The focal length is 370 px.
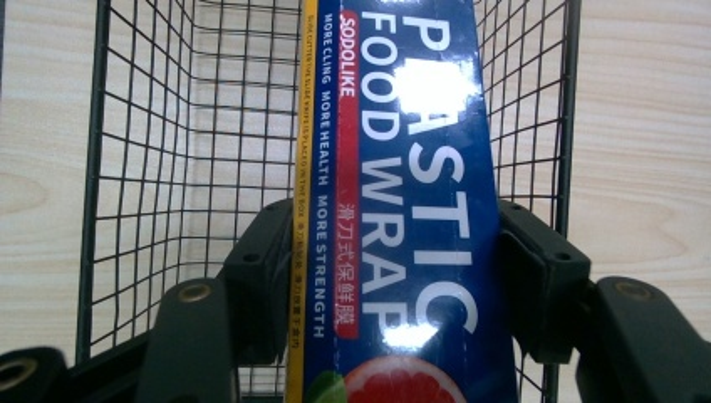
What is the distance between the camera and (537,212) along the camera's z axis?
0.671 feet

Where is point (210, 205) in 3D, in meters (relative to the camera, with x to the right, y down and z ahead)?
(-0.072, 0.002, 0.181)

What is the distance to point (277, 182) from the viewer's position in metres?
0.19

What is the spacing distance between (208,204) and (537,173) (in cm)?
17.7

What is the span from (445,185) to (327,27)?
4.9cm

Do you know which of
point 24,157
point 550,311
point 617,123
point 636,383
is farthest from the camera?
point 617,123

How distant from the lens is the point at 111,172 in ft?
0.57

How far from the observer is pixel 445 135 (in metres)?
0.09

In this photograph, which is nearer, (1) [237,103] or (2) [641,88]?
(1) [237,103]

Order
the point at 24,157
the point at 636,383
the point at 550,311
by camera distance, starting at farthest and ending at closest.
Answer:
the point at 24,157, the point at 550,311, the point at 636,383

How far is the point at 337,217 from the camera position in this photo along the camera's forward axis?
80mm

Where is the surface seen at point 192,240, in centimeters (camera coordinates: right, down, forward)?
(-8.1, 1.9, 18.0)

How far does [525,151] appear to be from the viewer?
0.662 feet

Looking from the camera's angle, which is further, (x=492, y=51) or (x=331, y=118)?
(x=492, y=51)

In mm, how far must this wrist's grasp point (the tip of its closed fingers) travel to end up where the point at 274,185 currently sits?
90

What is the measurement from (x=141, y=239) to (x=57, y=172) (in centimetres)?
5.2

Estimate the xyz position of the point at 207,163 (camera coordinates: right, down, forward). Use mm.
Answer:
(-74, -19, 180)

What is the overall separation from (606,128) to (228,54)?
21.1cm

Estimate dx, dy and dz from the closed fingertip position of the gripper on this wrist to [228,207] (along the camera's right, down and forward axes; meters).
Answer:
(-0.073, -0.005, 0.069)

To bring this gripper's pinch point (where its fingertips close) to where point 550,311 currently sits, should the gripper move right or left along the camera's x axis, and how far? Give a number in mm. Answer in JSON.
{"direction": "right", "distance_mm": 28}

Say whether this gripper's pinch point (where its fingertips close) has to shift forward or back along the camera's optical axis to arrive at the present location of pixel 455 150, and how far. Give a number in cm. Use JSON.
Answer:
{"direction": "back", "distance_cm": 2.6}

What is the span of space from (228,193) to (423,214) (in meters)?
0.13

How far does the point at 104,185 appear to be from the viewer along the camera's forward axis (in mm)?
174

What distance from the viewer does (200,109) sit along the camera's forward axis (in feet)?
0.59

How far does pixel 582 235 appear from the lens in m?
0.21

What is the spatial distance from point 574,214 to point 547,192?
0.068ft
